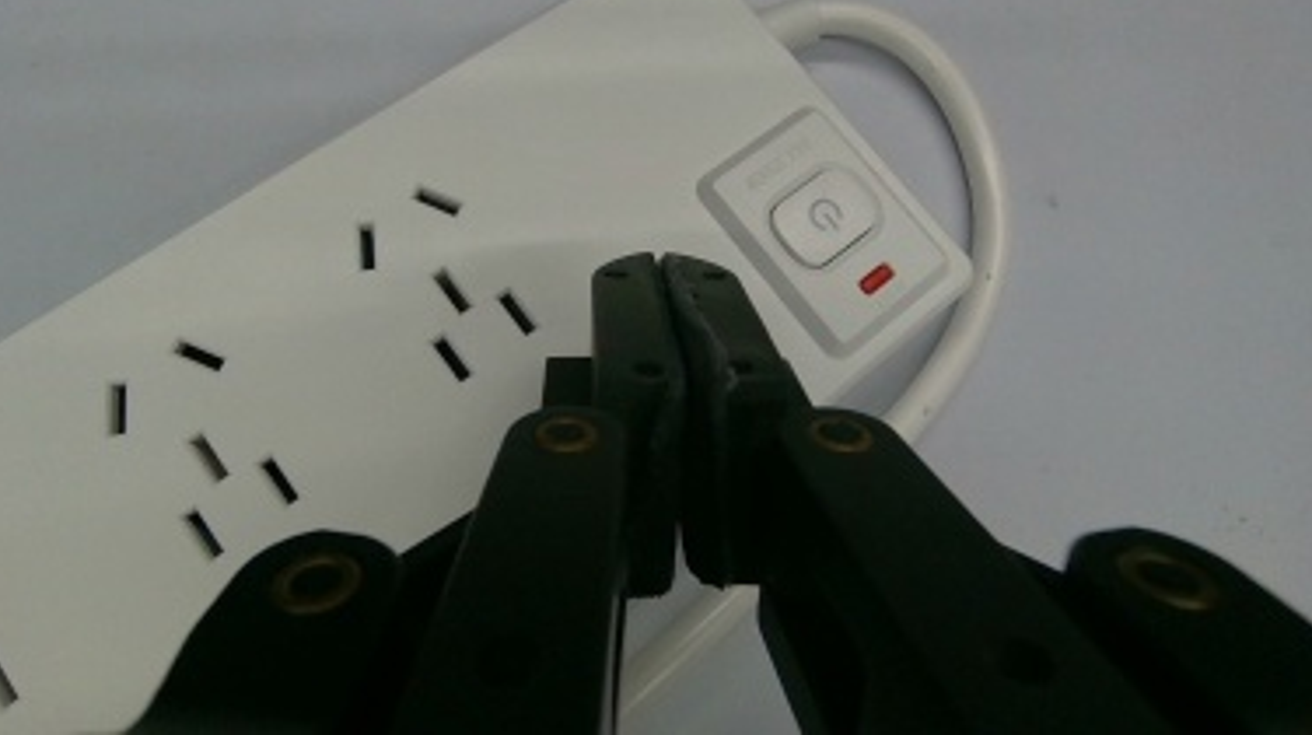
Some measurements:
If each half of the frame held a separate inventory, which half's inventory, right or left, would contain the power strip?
Left
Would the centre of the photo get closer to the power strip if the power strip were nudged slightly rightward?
Yes
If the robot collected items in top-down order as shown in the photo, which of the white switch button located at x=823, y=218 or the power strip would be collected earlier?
The white switch button
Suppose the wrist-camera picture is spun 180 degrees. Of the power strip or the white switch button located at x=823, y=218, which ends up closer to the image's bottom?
The white switch button
